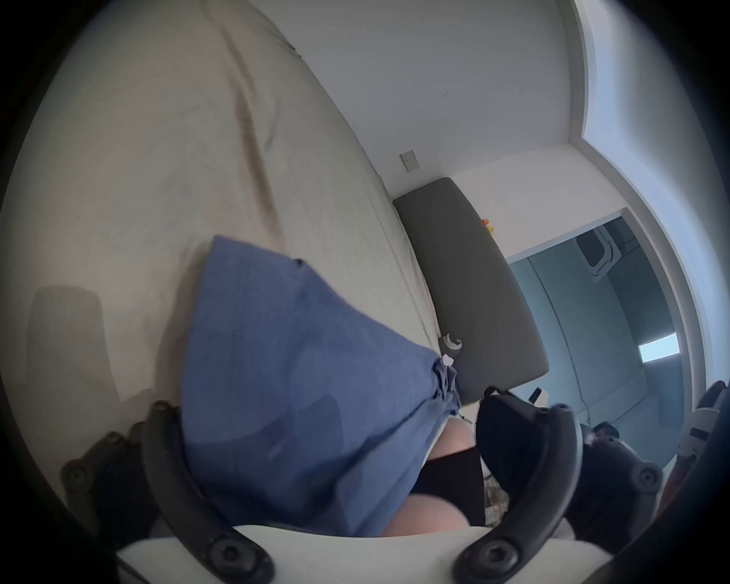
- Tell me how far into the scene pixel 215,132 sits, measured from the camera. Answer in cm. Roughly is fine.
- about 11 cm
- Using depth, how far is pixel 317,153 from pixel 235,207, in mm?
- about 265 mm
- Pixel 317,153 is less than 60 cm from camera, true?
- yes
